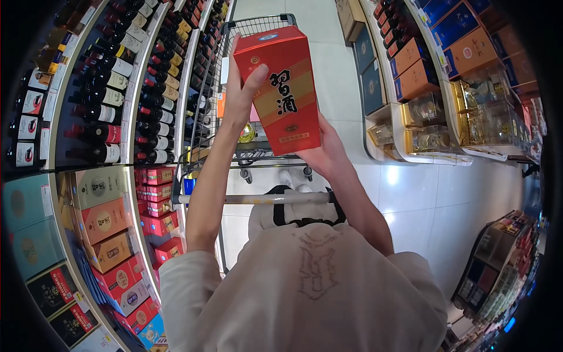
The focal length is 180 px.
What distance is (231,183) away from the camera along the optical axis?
1464 mm

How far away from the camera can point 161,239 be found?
3.445 feet

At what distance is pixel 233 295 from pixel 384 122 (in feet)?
4.556

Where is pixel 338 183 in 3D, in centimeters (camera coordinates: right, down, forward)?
(11.2, 1.3, 32.7)

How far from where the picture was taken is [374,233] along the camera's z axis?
340 millimetres

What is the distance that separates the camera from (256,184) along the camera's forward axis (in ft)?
4.624

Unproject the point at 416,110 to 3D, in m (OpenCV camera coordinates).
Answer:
(0.790, -0.379, 0.762)

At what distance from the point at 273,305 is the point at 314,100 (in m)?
0.300

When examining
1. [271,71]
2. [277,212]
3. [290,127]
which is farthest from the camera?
[277,212]

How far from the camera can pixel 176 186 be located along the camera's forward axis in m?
0.514

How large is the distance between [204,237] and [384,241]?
39.1 centimetres

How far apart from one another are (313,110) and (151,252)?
145.4 cm

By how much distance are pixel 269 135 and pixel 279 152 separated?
0.159 feet

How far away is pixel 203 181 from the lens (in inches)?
12.17

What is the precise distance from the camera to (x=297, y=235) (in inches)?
12.21

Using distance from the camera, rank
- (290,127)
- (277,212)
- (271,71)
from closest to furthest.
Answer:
(271,71)
(290,127)
(277,212)

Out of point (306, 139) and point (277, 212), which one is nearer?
point (306, 139)

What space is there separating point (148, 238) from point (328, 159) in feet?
4.561

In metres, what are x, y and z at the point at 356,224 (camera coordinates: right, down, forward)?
(0.162, 0.101, 0.345)

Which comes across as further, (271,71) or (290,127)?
(290,127)

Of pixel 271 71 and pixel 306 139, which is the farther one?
pixel 306 139

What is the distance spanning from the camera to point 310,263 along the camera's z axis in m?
0.275

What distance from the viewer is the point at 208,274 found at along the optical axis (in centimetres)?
25.5
